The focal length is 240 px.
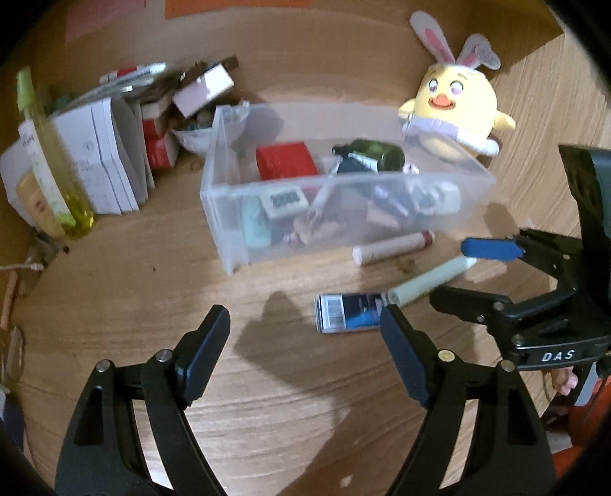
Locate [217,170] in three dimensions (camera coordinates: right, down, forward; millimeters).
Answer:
(-59, -51, 144)

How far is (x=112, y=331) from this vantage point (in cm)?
12.8

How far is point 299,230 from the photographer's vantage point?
0.162 meters

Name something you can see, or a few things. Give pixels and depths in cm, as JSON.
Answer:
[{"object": "blue flat pack", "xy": [349, 315], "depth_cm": 15.0}]

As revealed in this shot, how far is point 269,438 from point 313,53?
17.17 inches

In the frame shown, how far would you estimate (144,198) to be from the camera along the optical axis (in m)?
0.221

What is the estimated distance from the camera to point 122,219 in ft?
0.663

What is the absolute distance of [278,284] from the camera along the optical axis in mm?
171

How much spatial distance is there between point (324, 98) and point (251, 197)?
305mm

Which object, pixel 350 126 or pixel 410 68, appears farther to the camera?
pixel 410 68

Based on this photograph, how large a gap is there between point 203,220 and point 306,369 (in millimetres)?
160

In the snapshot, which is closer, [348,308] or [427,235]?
[348,308]

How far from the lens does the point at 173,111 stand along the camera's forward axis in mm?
226

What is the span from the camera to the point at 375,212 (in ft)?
0.551

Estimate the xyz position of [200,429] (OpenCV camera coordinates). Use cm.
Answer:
(-6.3, 11.0, 9.9)

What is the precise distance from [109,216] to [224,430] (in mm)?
256

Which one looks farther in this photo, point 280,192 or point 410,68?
point 410,68

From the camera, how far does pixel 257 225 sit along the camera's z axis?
0.145 m
